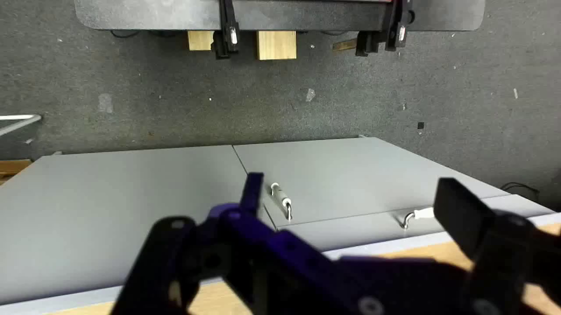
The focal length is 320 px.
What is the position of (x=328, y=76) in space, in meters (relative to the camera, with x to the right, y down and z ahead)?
(0.197, -0.354, 1.375)

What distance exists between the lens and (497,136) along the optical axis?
172.0 centimetres

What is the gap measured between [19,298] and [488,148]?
6.468 feet

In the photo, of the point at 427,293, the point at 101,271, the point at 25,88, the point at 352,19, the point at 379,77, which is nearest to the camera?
the point at 427,293

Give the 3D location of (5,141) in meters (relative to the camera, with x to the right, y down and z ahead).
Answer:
(-0.971, -0.060, 1.131)

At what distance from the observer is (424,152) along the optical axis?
1.622 metres

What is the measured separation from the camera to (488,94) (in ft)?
5.340

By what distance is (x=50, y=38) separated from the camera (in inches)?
42.85

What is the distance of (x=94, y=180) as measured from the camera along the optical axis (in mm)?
835

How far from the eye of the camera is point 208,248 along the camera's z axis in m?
0.111

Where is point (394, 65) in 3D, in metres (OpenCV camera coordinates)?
(0.504, -0.419, 1.445)

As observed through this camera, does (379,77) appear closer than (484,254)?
No

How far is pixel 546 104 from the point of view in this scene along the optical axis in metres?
1.747

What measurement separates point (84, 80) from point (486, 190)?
130.3 cm

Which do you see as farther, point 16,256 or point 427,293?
point 16,256

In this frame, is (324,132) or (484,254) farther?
(324,132)

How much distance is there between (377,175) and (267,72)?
2.117 feet

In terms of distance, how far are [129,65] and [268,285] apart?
49.71 inches

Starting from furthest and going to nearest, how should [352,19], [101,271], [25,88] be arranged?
[25,88] > [352,19] > [101,271]

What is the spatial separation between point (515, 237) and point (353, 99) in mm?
1387

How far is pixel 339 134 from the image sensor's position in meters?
1.462

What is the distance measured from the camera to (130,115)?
3.970 ft

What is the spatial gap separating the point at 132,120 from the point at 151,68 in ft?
0.691
